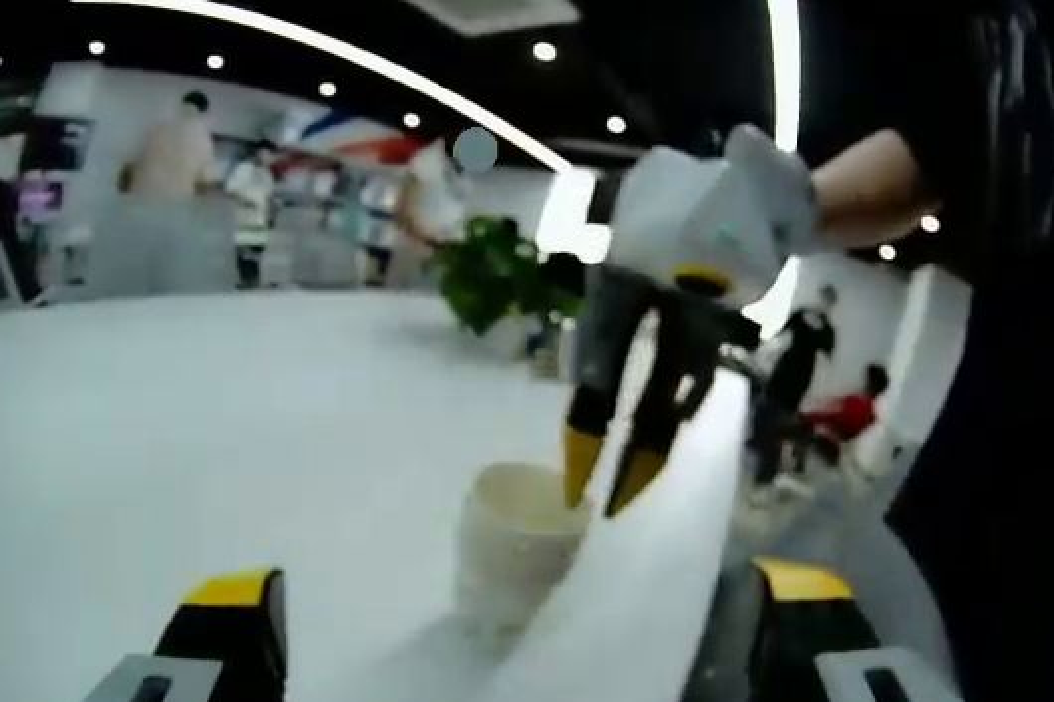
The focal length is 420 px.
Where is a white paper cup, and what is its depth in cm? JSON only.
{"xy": [522, 537], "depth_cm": 20.0}
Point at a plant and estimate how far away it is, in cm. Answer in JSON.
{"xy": [494, 279], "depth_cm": 82.0}
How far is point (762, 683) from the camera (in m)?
0.058
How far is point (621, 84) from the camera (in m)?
3.094
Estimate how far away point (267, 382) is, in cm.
52.5
